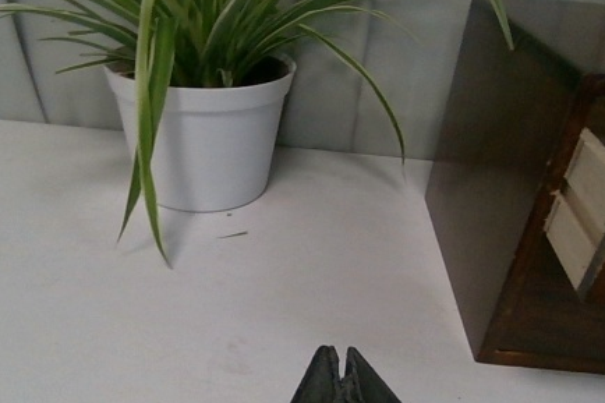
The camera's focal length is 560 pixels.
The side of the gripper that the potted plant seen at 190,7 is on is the left.
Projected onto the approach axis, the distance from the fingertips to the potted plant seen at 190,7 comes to 17 in.
